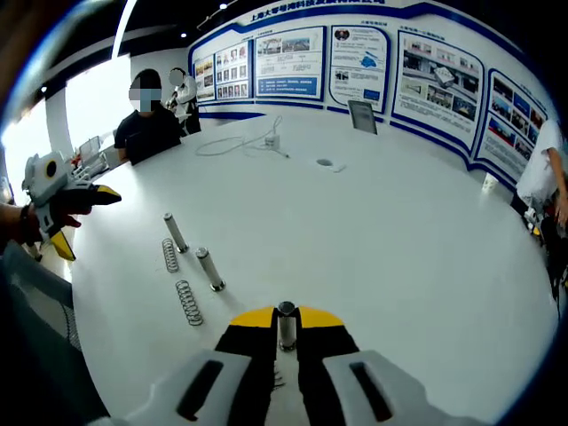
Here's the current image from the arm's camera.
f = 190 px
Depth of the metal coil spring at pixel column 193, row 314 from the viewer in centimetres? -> 15.4 cm
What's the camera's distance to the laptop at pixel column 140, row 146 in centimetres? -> 49.4 cm
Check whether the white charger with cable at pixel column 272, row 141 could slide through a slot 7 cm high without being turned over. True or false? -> true
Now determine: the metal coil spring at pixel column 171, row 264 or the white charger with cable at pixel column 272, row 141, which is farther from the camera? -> the white charger with cable
